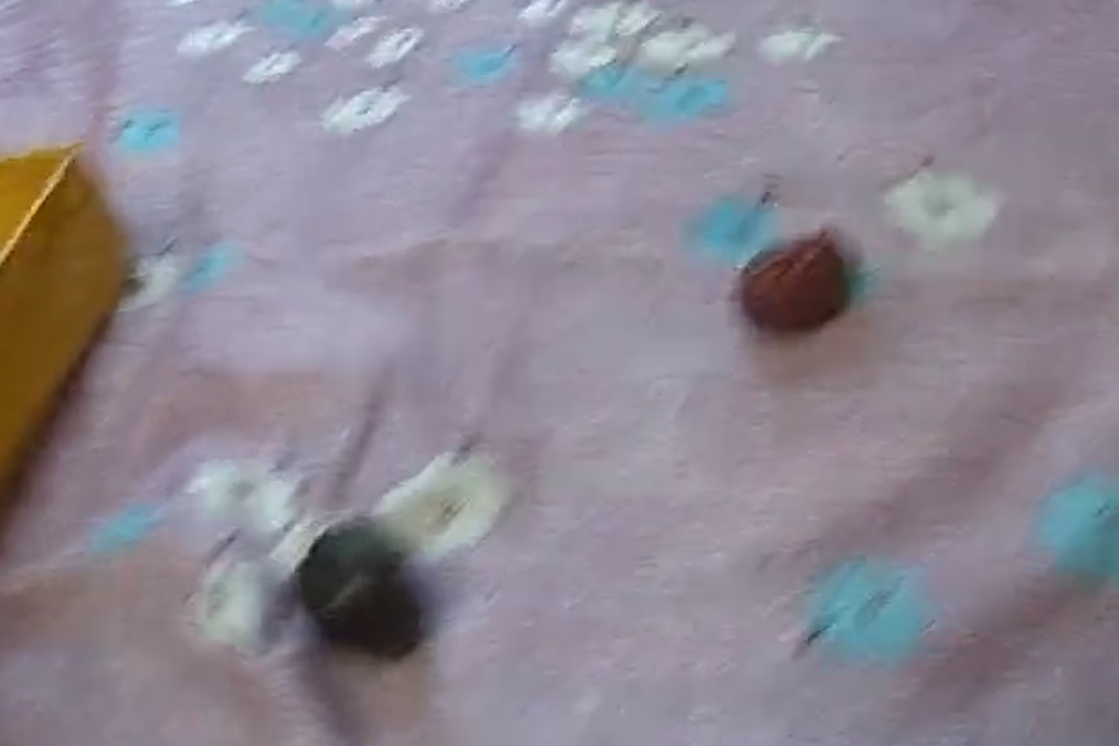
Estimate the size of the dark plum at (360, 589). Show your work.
Actual size ≈ 2.8 cm
Endpoints: (326, 527), (399, 658)
Apparent size = √((399 − 326)² + (658 − 527)²) = 150 px
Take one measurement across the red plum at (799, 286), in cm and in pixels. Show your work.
Actual size ≈ 2.8 cm
Endpoints: (741, 315), (856, 258)
Apparent size = √((856 − 741)² + (315 − 258)²) = 128 px
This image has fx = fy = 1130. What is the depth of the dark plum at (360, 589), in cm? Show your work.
Distance from the camera = focal length × actual size ÷ apparent size = 1130 × 2.8 ÷ 150 = 21.1 cm
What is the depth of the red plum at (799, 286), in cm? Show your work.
Distance from the camera = focal length × actual size ÷ apparent size = 1130 × 2.8 ÷ 128 = 24.7 cm
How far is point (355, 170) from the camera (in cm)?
30.0
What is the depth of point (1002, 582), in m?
0.200
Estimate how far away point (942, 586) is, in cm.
20.1
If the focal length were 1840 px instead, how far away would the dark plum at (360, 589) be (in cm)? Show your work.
Distance from the camera = focal length × actual size ÷ apparent size = 1840 × 2.8 ÷ 150 = 34.3 cm
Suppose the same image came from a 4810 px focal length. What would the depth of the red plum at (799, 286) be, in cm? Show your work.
Distance from the camera = focal length × actual size ÷ apparent size = 4810 × 2.8 ÷ 128 = 105.2 cm
